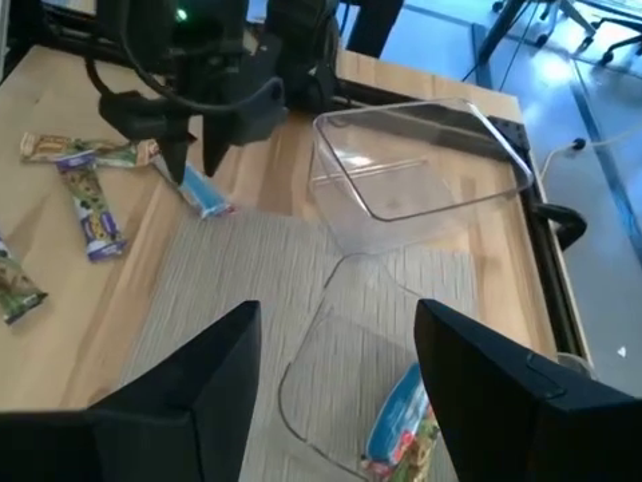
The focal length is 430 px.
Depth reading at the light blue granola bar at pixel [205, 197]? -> 19.3 inches.
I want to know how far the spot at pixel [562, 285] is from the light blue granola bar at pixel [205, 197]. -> 17.9 inches.
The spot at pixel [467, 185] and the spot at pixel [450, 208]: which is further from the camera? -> The spot at pixel [467, 185].
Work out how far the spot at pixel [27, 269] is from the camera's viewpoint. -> 16.1 inches.
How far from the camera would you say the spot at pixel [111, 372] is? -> 14.9 inches.
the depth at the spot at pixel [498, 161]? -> 27.2 inches.
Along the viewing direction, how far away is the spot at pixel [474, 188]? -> 25.2 inches.
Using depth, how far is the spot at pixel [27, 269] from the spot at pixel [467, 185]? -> 22.2 inches.
